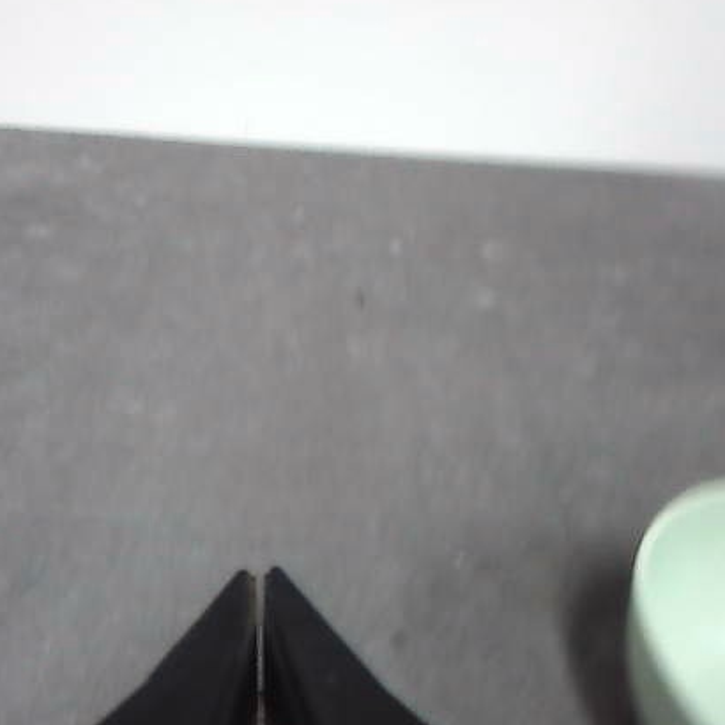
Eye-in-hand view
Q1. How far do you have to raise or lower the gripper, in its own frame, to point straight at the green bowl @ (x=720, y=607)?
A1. Down: 0.090 metres

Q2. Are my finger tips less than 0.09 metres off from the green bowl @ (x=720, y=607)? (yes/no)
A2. No

